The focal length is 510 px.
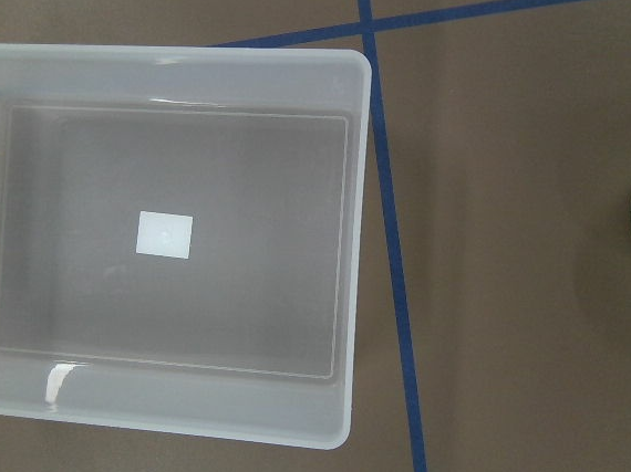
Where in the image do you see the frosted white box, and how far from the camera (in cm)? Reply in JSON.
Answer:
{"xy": [174, 238], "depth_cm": 42.1}

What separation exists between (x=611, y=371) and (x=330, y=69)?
1.000 ft

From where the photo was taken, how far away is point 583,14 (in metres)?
0.396

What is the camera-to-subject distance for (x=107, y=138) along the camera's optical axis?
42.7 centimetres

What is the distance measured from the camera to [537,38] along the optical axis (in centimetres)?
39.9

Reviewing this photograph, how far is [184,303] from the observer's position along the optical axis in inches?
16.51

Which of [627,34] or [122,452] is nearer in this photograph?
[627,34]

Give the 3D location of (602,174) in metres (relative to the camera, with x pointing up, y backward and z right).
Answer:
(0.047, -0.393, 0.217)

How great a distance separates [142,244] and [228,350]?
0.370 ft

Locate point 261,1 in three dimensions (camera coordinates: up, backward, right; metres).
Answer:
(0.190, -0.419, -0.044)

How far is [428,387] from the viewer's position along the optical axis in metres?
0.401

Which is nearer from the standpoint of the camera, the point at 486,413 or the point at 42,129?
the point at 486,413

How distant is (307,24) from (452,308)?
0.253 meters

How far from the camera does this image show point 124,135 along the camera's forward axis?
426 mm

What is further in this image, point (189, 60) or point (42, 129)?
point (42, 129)

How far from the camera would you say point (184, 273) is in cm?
42.0

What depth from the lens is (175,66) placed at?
34.2cm

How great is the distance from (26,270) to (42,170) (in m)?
0.085
